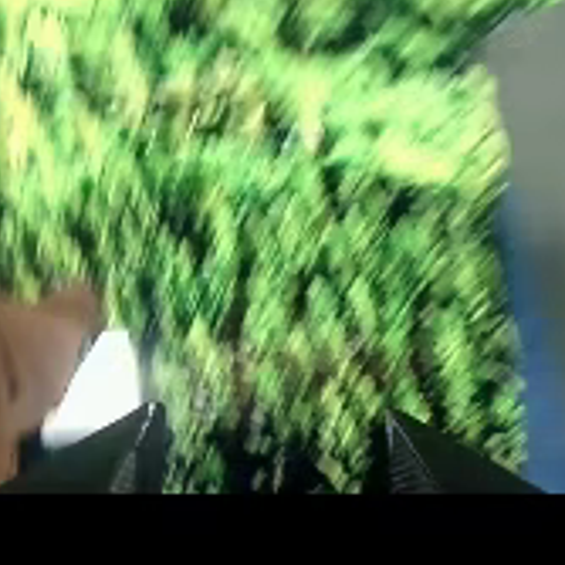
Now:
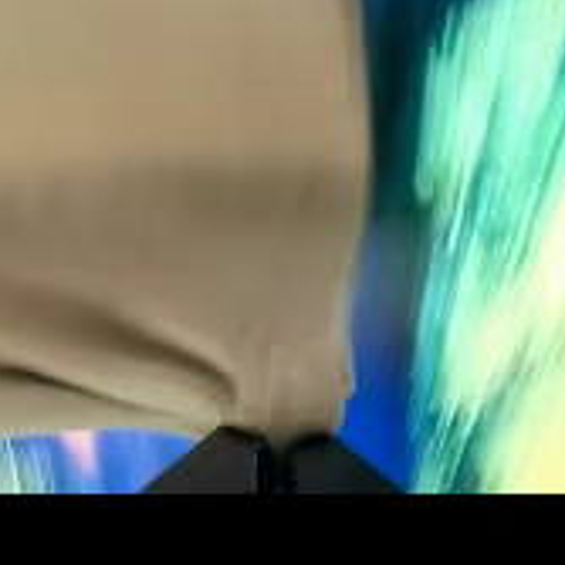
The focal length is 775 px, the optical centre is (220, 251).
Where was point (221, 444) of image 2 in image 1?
on the gripper
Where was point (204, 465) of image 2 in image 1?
on the gripper
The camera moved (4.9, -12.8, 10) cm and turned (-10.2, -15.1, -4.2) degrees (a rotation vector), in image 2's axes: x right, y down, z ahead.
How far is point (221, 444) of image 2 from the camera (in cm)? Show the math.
Same point in image 1: it moves with the camera, so can't triangulate
Estimated depth ≈ 13.4 cm
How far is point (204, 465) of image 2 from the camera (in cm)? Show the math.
Same point in image 1: it moves with the camera, so can't triangulate
Estimated depth ≈ 12.4 cm
